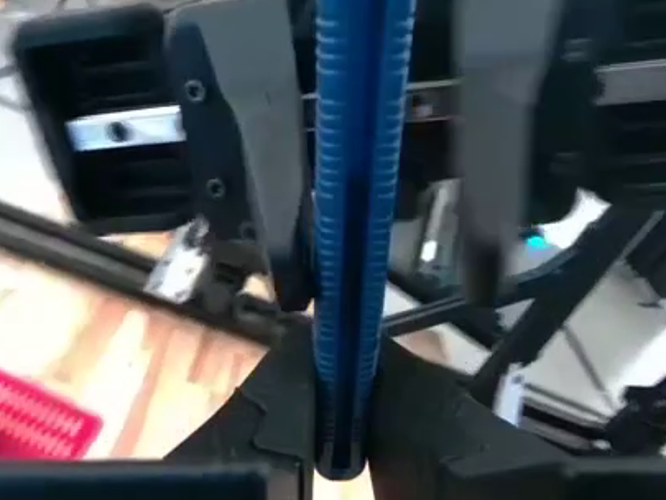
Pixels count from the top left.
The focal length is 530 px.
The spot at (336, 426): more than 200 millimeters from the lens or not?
nope
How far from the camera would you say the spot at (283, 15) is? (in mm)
around 133 millimeters
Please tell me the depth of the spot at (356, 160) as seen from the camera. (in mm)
around 69 millimeters
